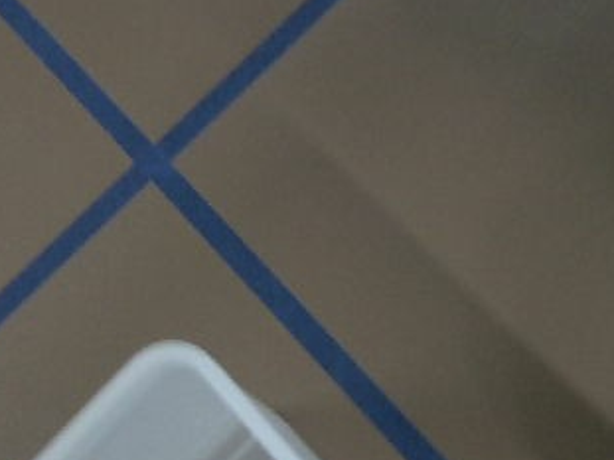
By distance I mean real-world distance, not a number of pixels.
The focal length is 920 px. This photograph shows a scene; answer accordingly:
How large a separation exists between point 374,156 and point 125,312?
0.350 ft

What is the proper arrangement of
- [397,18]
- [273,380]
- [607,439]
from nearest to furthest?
1. [607,439]
2. [273,380]
3. [397,18]

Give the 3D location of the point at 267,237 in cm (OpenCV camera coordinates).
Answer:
(-1.4, 0.3, 33.4)

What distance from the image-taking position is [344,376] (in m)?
0.317

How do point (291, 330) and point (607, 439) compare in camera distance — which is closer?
point (607, 439)

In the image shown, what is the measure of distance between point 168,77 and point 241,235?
0.233 feet

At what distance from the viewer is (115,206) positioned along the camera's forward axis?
1.137 ft

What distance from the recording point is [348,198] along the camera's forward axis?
0.332 meters

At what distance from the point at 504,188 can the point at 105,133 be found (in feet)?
0.500

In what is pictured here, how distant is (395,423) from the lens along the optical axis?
310 mm

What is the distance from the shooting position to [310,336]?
1.057 ft

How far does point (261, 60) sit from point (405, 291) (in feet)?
0.345

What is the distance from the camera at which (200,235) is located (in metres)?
0.338

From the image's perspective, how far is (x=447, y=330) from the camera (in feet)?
1.033

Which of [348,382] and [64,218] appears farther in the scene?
[64,218]

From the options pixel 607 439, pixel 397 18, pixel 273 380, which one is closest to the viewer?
pixel 607 439

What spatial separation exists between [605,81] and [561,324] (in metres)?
0.089

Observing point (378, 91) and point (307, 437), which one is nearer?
point (307, 437)

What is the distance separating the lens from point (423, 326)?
316mm

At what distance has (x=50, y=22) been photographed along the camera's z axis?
0.371m

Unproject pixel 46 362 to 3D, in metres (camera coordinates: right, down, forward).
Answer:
(-0.095, 0.048, 0.337)

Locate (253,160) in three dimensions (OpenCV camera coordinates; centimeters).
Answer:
(-2.0, -2.6, 34.2)

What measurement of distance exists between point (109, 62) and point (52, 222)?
0.220ft
